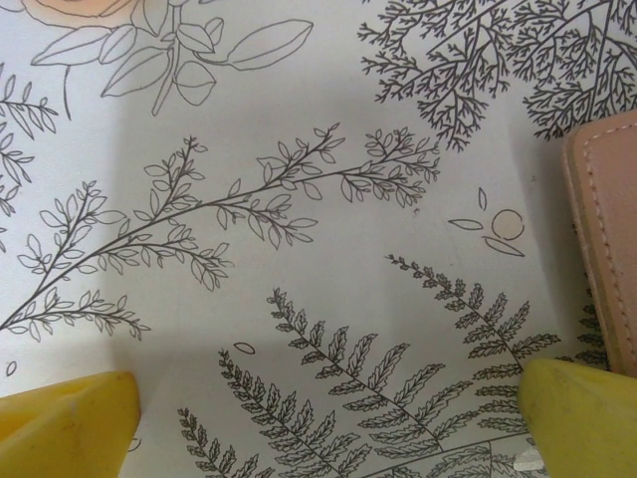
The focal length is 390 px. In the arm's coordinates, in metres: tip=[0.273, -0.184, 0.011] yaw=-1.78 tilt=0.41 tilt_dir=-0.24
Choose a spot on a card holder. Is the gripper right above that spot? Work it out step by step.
Card holder: at (600, 149)
Going straight down, the gripper lands at: (329, 381)
Error right in the image ≈ 0.057 m
Error up in the image ≈ 0.053 m
Image right, in the arm's axes = (cos(yaw), sin(yaw)) = (cos(-1.78), sin(-1.78)) = (-0.208, -0.978)
Image up, in the arm's axes = (-sin(yaw), cos(yaw)) = (0.978, -0.208)
Move = error right * image right + error up * image up = 0.057 * (-0.208, -0.978) + 0.053 * (0.978, -0.208) = (0.040, -0.067) m
Goal = tip + move = (0.273, -0.184) + (0.040, -0.067) = (0.313, -0.251) m
Length of the move = sqrt(0.040^2 + (-0.067)^2) = 0.078 m
Lined up (within 0.02 m)? 0.078 >= 0.02, so no
